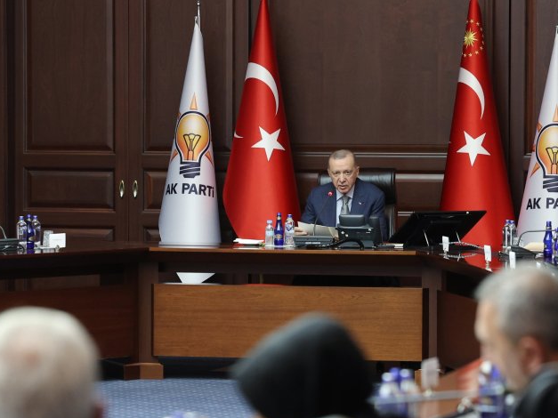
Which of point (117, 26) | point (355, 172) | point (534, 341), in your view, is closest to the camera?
point (534, 341)

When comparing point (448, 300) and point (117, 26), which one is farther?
point (117, 26)

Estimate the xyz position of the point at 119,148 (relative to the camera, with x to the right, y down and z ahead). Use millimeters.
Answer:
(-1106, -423, 17242)

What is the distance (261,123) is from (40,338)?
13.2 meters

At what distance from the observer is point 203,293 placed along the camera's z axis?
1383cm

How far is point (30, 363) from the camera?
2910 mm

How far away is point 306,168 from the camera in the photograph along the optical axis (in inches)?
666

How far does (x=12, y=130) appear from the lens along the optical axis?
58.0 ft

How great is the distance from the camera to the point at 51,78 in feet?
57.3

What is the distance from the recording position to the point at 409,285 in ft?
58.1

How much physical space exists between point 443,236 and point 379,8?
3451 millimetres

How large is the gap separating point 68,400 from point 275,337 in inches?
24.9

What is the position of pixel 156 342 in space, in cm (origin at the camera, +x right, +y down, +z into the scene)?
(-69, 76, 1400)

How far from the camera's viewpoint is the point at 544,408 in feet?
10.8

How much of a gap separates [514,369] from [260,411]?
90 centimetres

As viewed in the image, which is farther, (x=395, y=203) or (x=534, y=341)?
(x=395, y=203)

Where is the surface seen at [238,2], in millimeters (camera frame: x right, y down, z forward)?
(-272, -1408, 16884)

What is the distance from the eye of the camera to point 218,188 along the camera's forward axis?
16.9m

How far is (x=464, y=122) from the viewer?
1592 centimetres

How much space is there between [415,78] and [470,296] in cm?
420

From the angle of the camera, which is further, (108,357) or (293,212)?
(293,212)

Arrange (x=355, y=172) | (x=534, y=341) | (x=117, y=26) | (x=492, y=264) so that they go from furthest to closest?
(x=117, y=26)
(x=355, y=172)
(x=492, y=264)
(x=534, y=341)

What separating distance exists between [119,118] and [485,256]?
525 centimetres
